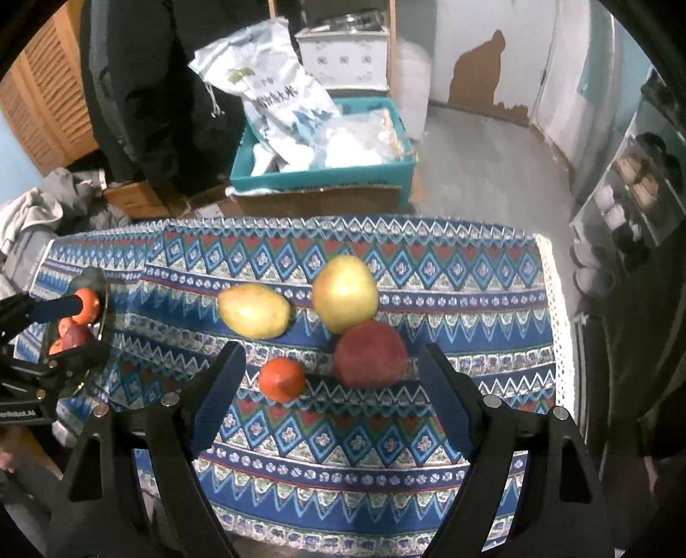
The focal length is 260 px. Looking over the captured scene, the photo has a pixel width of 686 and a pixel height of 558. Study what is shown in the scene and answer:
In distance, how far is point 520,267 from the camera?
287 mm

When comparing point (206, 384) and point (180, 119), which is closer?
point (206, 384)

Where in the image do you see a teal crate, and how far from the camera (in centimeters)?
[326,172], 44.2 centimeters

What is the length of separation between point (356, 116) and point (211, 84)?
0.28 meters

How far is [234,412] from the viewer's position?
257 millimetres

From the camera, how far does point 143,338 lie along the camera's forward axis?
0.921ft

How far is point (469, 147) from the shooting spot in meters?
1.01

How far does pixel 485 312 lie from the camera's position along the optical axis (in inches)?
11.06

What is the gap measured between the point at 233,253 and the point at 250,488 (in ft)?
0.96

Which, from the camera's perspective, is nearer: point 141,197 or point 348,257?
point 348,257

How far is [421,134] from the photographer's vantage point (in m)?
0.98

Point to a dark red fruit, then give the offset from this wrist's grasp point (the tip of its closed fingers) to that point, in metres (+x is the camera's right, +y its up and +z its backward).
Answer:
[370, 355], offset (0.032, -0.031, -0.094)

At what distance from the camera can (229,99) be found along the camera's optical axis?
44.9 centimetres

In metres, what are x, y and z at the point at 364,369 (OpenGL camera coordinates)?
(0.028, -0.080, -0.219)

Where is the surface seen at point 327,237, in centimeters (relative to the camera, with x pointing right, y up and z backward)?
(-0.6, 5.0, -32.8)

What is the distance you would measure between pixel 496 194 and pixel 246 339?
101.9 centimetres

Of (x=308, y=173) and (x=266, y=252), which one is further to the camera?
(x=308, y=173)

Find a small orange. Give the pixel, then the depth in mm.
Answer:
[282, 379], 238 mm

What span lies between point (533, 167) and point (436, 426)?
1328 mm

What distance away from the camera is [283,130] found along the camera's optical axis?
1.545 feet
